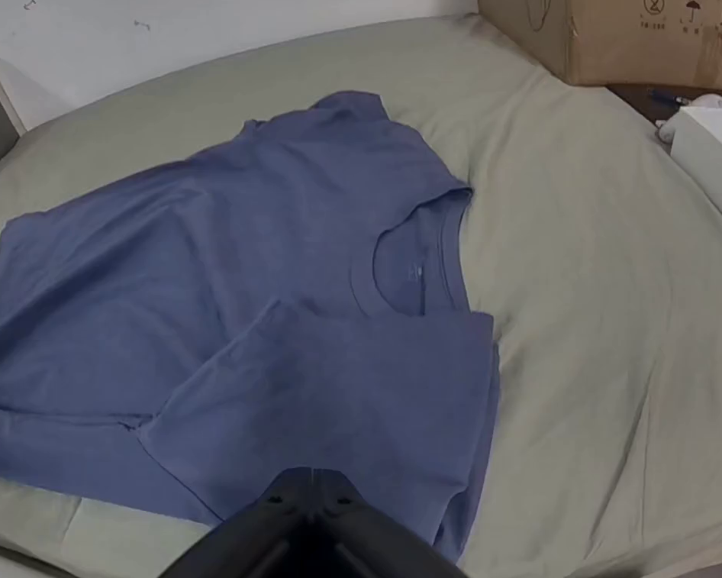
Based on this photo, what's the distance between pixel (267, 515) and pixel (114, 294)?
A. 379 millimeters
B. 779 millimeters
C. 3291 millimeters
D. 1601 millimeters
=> A
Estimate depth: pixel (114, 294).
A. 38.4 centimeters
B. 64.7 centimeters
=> A
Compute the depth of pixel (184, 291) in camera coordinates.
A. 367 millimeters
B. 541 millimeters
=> A
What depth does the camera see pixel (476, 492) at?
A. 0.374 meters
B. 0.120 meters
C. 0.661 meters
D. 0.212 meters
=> D
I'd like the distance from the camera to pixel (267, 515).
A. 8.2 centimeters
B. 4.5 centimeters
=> A
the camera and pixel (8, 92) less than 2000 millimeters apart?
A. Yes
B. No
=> A
